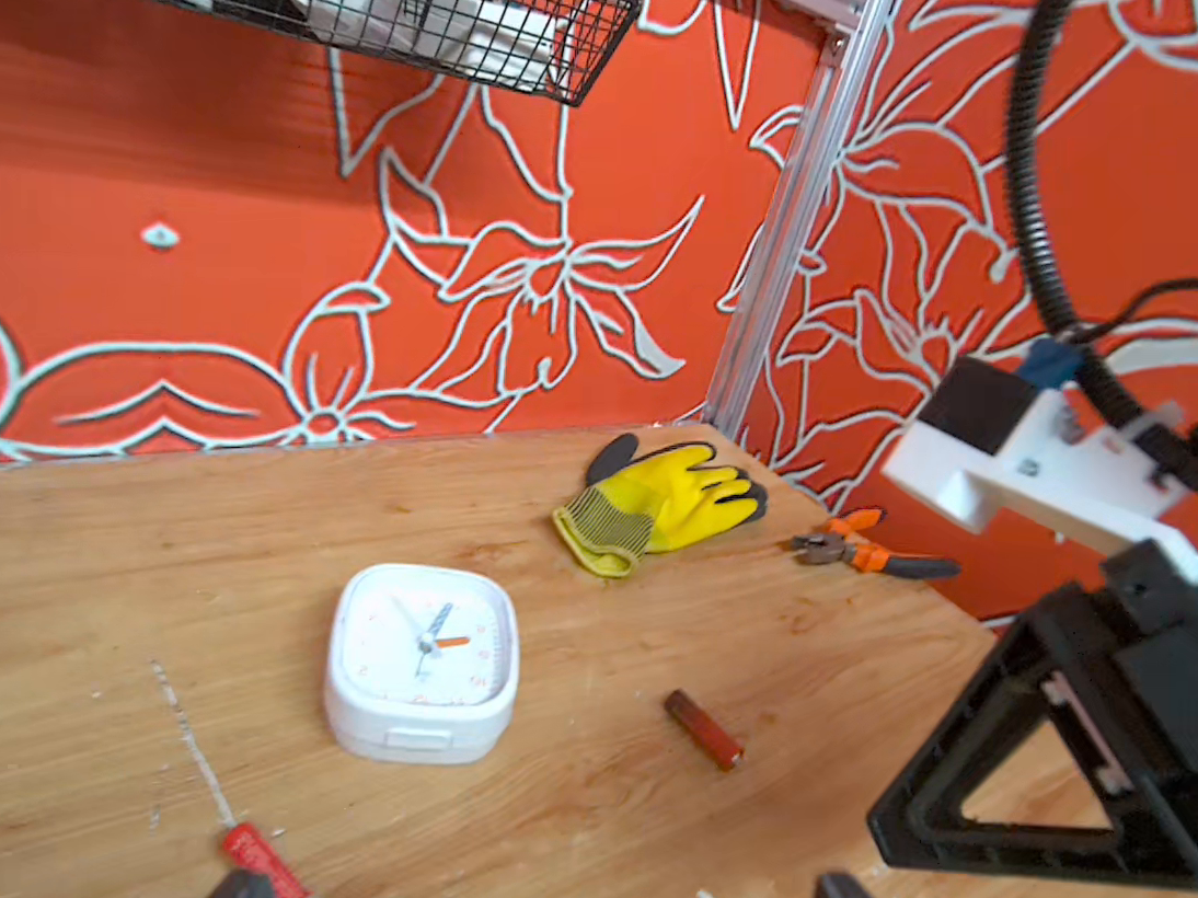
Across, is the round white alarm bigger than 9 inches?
No.
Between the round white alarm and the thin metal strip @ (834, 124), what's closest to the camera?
The round white alarm.
